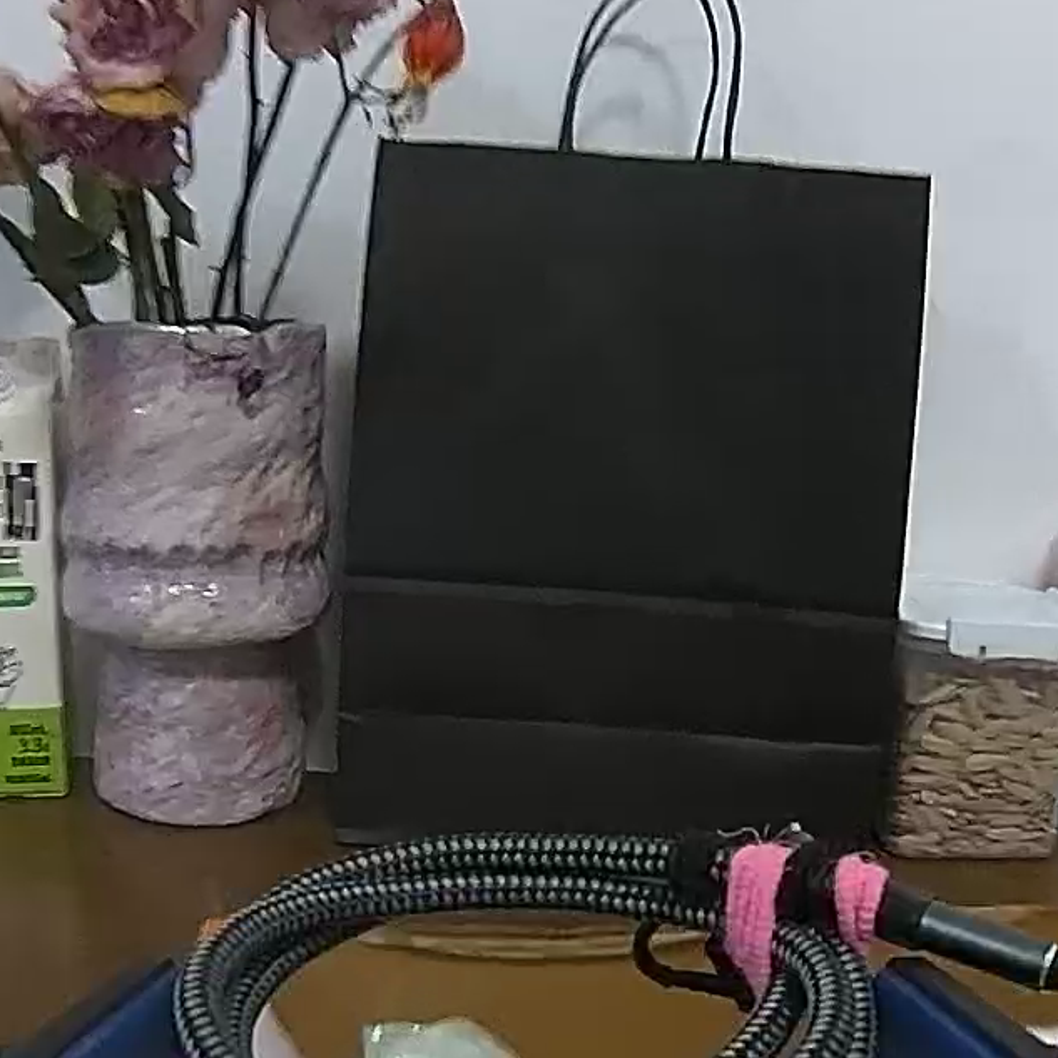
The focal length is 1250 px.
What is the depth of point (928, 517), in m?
0.668
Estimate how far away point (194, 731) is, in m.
0.590
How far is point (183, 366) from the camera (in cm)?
53.1
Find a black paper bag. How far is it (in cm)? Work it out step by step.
Position in the image: (632, 428)
Endpoints: (356, 391), (911, 430)
Size in the image = sqrt((911 - 356)^2 + (430 - 391)^2) = 556 px
Physical size ≈ 25.2 cm
Depth = focal length * physical size / size in the image = 1250 * 25.2 / 556 = 56.7 cm
